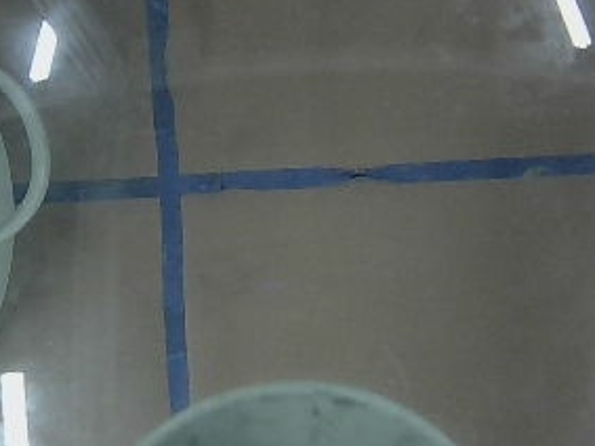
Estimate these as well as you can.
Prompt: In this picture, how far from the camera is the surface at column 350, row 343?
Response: 48.3cm.

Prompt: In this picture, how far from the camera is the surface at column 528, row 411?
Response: 49.7cm.

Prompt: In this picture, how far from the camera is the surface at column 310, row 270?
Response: 47.6cm.

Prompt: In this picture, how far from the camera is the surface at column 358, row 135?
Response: 47.1cm.

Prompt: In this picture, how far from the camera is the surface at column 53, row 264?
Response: 46.2cm.

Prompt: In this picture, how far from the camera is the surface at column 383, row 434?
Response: 15.3cm.

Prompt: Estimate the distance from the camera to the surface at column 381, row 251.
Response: 47.9cm.

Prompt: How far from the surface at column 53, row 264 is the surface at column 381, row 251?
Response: 15.9cm.

